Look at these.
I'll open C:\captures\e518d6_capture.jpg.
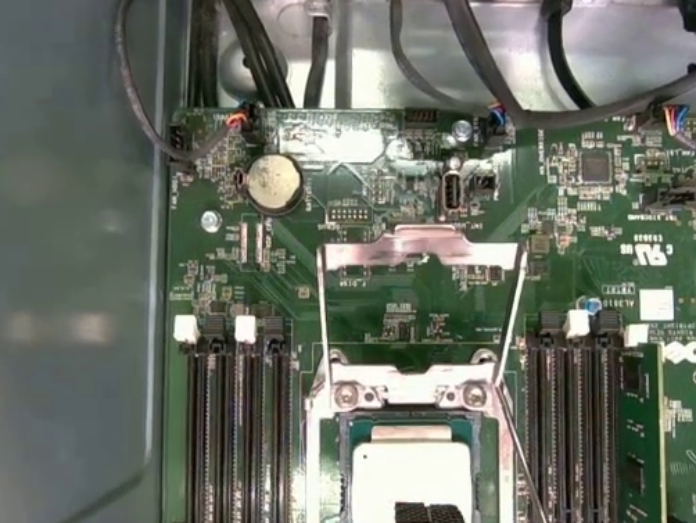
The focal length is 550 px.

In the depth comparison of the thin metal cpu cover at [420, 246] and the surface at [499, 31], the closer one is the thin metal cpu cover at [420, 246].
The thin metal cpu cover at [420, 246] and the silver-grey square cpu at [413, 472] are 85 mm apart.
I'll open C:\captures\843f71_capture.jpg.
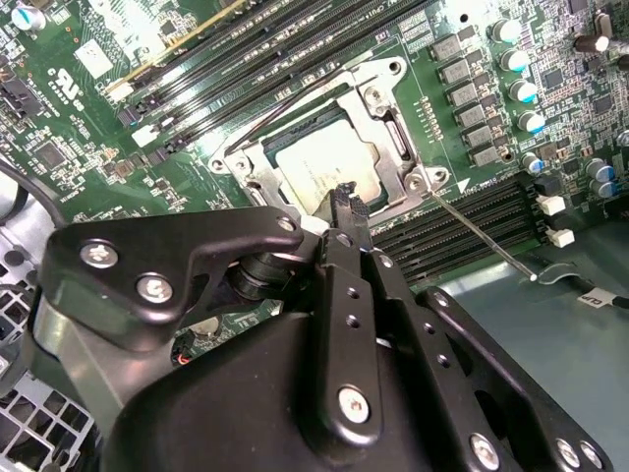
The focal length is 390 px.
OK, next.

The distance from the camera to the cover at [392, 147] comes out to 178 mm.
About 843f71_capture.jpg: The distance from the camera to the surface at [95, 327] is 68 mm.
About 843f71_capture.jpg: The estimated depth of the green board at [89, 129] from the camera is 187 mm.
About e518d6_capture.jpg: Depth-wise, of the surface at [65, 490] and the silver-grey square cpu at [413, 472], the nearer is the surface at [65, 490].
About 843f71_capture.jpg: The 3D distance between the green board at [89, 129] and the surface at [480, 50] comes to 182 mm.
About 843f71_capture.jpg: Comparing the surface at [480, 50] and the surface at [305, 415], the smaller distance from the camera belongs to the surface at [305, 415].
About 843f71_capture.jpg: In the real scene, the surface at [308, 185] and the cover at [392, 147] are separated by 43 mm, point to point.
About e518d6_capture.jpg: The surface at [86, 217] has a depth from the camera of 159 mm.
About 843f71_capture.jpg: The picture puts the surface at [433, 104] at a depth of 174 mm.
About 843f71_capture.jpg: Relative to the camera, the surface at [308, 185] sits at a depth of 187 mm.
